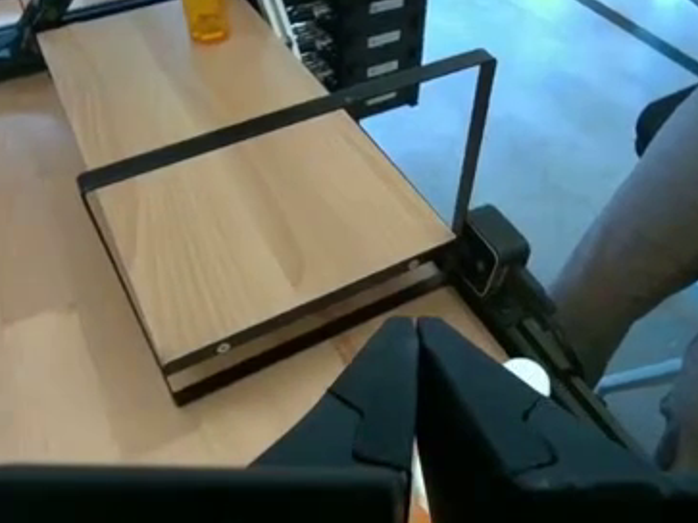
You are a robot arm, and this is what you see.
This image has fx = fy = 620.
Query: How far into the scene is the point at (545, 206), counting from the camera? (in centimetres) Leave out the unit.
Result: 166.4
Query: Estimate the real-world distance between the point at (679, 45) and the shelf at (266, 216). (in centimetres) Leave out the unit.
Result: 233.2
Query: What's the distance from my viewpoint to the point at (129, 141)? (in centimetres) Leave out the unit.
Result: 47.2
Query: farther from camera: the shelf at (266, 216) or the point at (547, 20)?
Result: point at (547, 20)
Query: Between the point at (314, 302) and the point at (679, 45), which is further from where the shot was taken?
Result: point at (679, 45)
